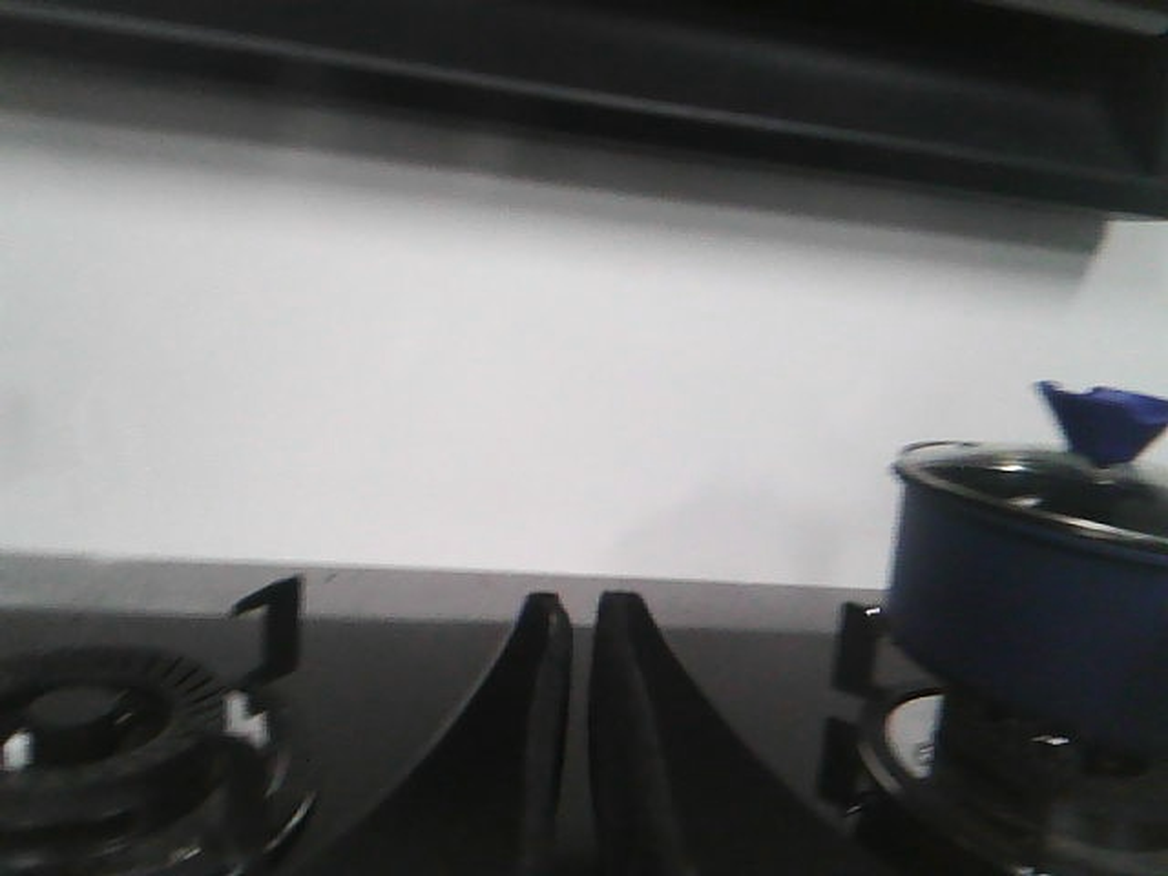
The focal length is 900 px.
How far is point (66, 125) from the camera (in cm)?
54.7
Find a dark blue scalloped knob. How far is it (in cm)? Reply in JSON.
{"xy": [1108, 424], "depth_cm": 40.2}
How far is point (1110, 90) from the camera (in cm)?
62.6
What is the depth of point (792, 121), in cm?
56.4
